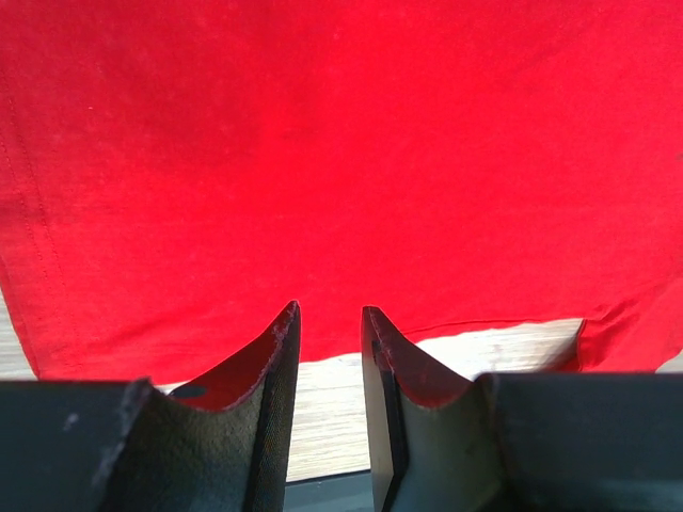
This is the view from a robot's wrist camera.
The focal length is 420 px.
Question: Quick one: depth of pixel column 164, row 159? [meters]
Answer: 0.177 m

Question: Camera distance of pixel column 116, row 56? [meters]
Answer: 0.151 m

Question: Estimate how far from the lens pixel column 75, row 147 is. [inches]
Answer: 6.5 in

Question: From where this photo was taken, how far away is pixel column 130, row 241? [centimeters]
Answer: 19.4 cm

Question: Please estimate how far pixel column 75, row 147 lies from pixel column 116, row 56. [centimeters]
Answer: 4.1 cm

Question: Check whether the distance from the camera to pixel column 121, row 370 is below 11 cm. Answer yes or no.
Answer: No

